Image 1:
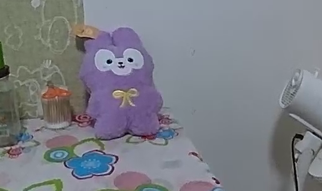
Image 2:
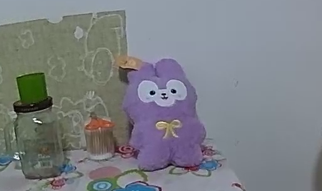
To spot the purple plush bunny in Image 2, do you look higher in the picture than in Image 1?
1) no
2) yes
1

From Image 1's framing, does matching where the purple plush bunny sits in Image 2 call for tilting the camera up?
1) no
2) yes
2

